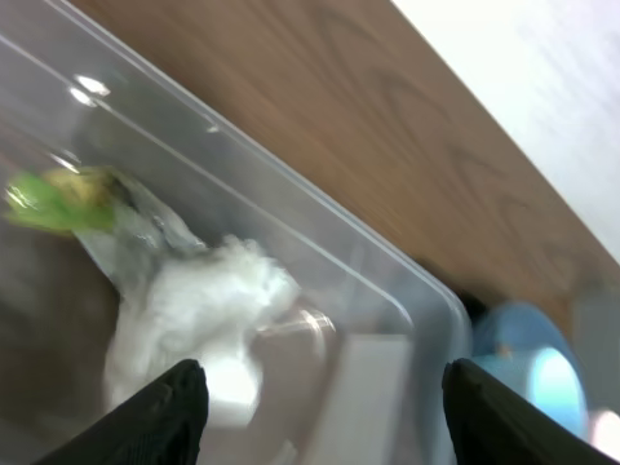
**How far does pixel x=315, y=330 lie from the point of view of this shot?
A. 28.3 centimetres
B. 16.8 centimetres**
A

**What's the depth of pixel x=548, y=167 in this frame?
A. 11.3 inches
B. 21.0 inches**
B

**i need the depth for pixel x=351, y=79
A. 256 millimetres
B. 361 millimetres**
B

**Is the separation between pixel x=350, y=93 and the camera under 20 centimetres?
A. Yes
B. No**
B

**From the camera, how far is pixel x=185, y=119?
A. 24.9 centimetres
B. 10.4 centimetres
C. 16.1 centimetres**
C

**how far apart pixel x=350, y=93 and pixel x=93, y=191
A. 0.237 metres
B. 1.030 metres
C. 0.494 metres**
A

